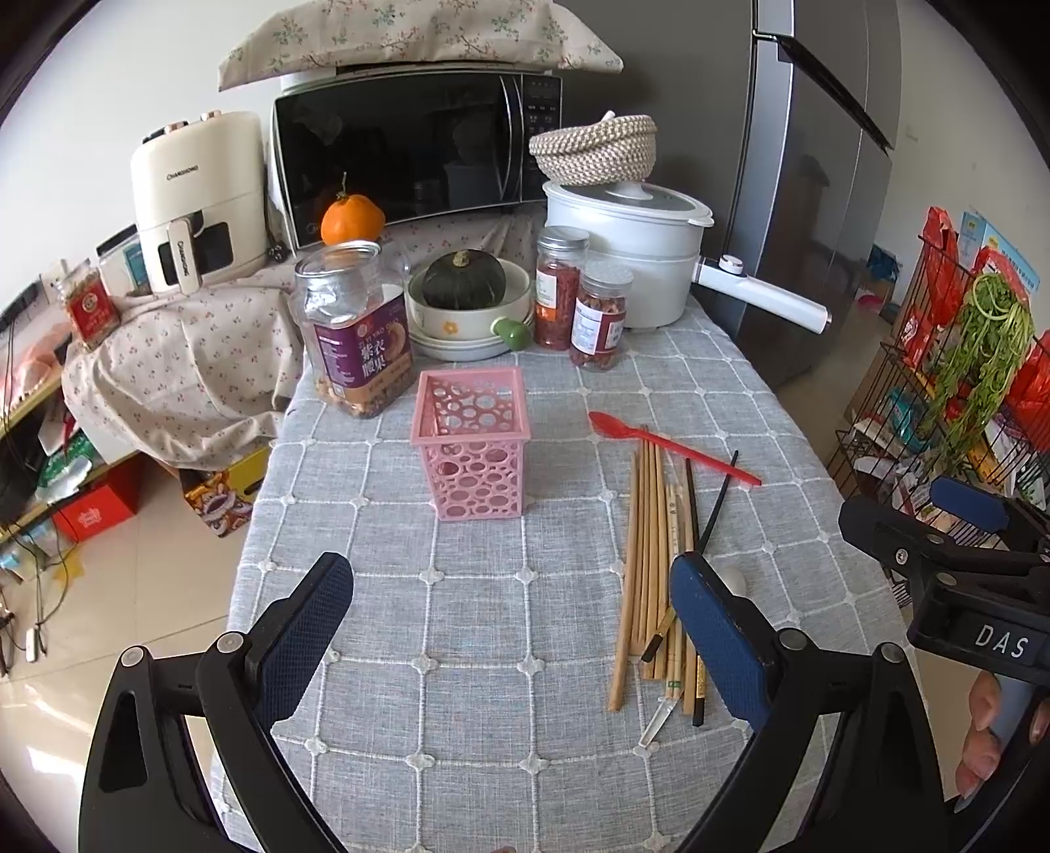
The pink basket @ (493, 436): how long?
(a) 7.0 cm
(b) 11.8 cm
(b) 11.8 cm

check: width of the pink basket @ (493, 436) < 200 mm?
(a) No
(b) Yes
(b) Yes

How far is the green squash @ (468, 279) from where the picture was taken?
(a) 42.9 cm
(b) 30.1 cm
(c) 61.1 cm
(a) 42.9 cm

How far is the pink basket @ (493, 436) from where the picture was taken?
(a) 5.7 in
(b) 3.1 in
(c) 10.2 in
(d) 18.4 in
(c) 10.2 in

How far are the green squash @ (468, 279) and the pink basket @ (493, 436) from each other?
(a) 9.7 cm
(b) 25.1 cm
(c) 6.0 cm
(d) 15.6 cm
(b) 25.1 cm

